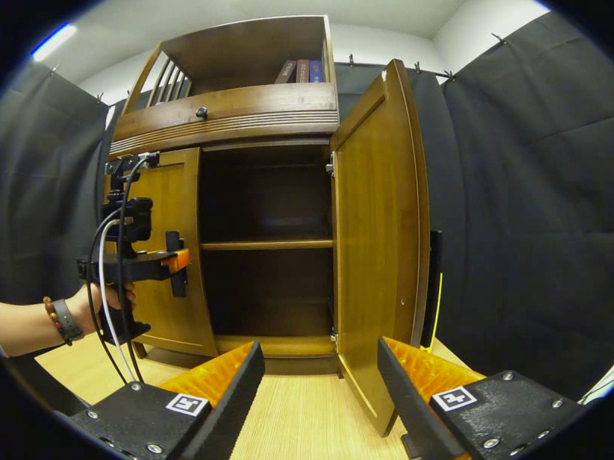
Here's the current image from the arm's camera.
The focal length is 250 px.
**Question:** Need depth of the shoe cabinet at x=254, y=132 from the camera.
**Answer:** 440 mm

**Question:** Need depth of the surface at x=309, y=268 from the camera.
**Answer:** 815 mm

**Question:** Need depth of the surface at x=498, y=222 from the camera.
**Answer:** 751 mm

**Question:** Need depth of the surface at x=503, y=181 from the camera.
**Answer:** 714 mm

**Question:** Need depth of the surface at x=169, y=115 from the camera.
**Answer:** 436 mm

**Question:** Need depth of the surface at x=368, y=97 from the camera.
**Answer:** 233 mm

